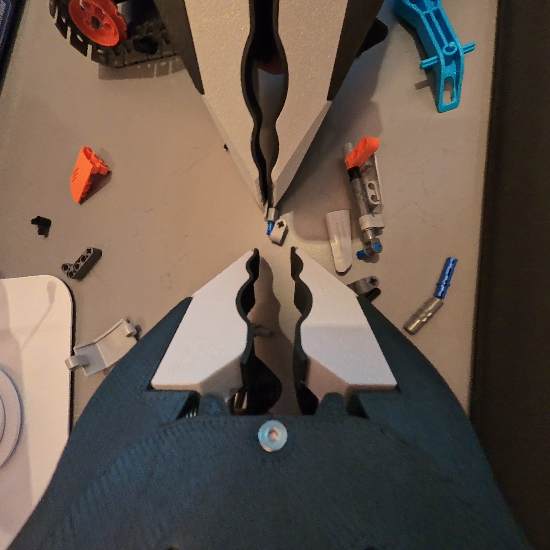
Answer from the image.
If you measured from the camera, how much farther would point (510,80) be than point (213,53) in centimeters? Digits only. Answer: 3.2
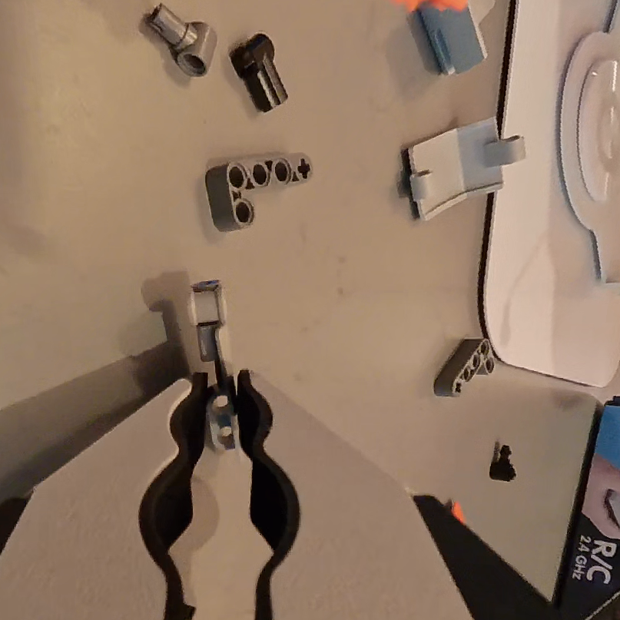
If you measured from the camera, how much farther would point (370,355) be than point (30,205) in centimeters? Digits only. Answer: 8.5
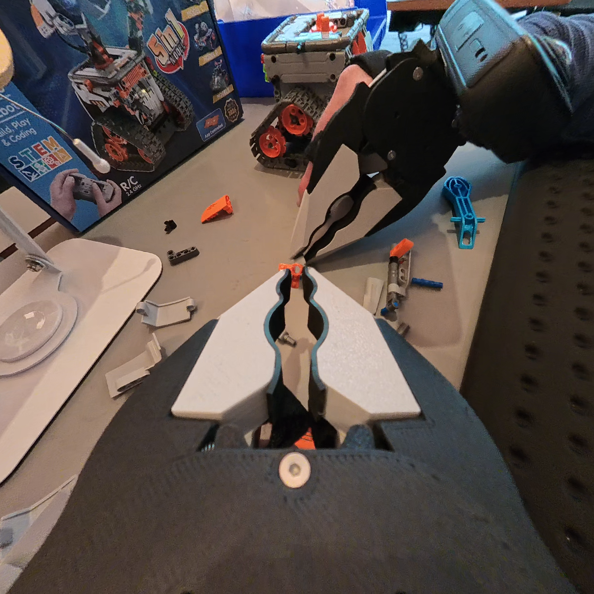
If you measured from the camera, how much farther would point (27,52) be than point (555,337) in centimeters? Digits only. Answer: 6.7
